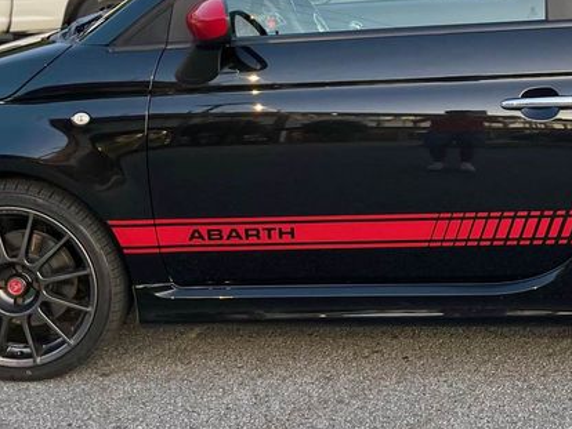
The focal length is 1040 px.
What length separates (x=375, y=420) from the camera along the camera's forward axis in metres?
3.36

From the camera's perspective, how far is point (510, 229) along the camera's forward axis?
3.32 meters

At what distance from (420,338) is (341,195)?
2.78 ft

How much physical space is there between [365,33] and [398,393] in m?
1.21

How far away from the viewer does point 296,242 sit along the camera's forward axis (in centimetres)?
346

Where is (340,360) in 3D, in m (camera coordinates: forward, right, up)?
(3.79, 0.20, -0.52)

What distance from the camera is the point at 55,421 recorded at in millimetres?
3497

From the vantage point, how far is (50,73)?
3536 mm

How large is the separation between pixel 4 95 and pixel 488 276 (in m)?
1.71

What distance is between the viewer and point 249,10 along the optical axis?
3.49 meters

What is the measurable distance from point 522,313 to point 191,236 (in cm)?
112

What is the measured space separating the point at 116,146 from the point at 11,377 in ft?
3.00

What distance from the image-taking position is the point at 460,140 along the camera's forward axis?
127 inches

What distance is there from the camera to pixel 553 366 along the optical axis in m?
3.65

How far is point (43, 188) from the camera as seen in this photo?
3.58 m

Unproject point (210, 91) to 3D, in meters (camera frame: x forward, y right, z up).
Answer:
(3.38, -0.24, 0.40)

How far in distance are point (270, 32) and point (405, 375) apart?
50.1 inches

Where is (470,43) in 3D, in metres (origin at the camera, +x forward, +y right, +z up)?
(3.24, 0.58, 0.54)
